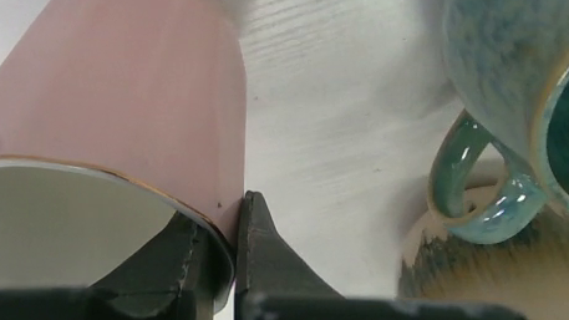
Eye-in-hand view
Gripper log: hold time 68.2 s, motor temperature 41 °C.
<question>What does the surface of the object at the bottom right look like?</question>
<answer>It is tan with a band of dark, uneven streaks.</answer>
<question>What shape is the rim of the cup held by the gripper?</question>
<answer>The rim is round.</answer>
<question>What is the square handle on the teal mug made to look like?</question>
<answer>The handle is curved, not square.</answer>
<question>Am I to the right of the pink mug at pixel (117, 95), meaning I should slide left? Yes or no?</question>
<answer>yes</answer>
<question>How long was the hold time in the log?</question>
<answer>68.2 s</answer>
